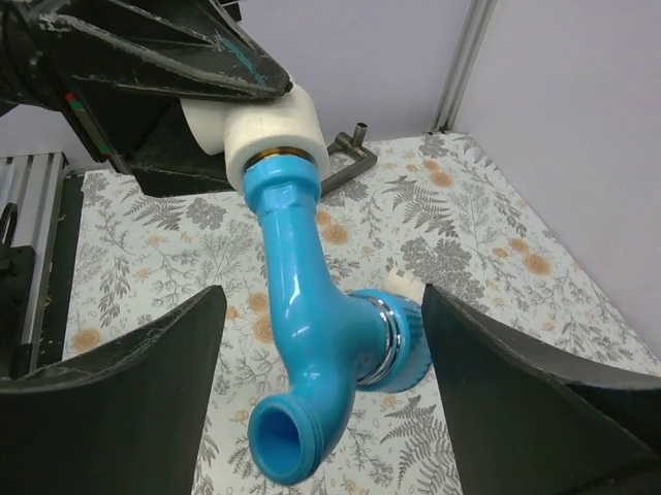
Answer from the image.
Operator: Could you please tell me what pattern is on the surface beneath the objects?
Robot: The surface has a botanical pattern of fern leaves, sprigs and round flowers on a pale background.
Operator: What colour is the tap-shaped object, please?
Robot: Bright light blue.
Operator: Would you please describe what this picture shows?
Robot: A black robotic gripper reaches toward a blue tap-shaped object with white fittings above a surface with a floral and fern print, while another dark gripper is visible at the upper left.
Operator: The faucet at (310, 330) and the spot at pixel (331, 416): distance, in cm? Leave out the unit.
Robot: 2
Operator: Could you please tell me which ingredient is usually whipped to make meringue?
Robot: Egg whites, with sugar.
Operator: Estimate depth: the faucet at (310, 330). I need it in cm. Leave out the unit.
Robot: 11
